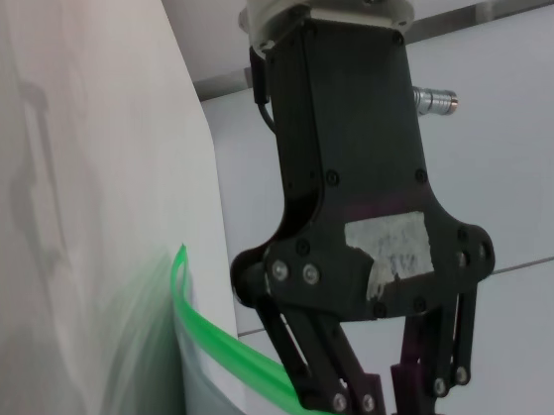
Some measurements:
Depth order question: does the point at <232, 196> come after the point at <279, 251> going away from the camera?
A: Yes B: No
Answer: A
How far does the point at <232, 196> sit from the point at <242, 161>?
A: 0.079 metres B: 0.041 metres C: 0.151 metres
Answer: B
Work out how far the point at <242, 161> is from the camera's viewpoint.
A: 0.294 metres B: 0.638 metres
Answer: B
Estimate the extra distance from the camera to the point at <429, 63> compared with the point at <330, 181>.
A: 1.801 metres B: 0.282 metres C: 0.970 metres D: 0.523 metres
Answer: D
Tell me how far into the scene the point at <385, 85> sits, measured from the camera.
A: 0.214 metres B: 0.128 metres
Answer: B
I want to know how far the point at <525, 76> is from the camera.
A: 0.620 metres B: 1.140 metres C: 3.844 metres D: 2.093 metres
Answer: A
